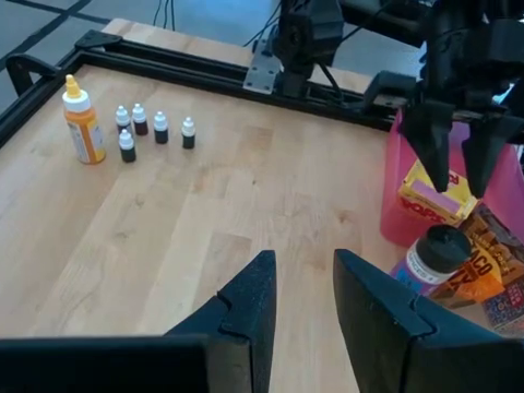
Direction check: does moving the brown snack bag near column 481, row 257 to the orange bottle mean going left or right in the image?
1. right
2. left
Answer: 2.
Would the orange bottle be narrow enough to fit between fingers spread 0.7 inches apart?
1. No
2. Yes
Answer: 1.
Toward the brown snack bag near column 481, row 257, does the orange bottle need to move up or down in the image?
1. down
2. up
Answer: 1.
